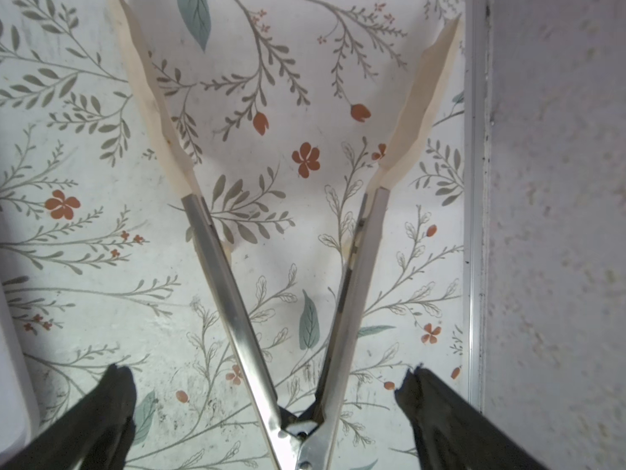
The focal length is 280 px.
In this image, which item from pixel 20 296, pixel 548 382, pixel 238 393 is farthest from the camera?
pixel 548 382

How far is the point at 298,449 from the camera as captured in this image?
127 millimetres

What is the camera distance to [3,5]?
0.105 meters

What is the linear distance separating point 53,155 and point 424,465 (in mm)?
192

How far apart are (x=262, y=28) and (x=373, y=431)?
0.241m

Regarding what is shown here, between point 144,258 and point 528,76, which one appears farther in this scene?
point 528,76

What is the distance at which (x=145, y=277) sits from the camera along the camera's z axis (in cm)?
14.2

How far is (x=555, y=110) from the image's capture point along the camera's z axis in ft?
0.678

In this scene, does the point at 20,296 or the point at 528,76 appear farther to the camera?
the point at 528,76

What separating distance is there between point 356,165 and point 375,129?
0.073 feet

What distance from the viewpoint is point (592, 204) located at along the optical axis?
19.7 cm

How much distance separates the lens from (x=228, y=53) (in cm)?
13.7

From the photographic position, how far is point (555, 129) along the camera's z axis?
8.23 inches

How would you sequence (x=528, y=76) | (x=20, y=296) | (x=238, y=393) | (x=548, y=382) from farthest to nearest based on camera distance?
(x=548, y=382)
(x=528, y=76)
(x=238, y=393)
(x=20, y=296)

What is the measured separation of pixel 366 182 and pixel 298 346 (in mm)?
101

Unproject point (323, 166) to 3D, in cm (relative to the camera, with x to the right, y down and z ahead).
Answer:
(0.5, -3.7, 16.2)

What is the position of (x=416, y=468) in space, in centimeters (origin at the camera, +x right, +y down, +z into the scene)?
(7.1, 15.5, 21.8)

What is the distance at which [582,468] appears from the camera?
22.7 centimetres

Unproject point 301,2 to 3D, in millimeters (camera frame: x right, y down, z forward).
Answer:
(-6, -114, 144)

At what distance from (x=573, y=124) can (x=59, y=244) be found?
306mm

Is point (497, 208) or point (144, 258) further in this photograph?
point (497, 208)

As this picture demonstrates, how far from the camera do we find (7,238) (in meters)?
0.119

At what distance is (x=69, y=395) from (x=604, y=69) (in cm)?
34.4
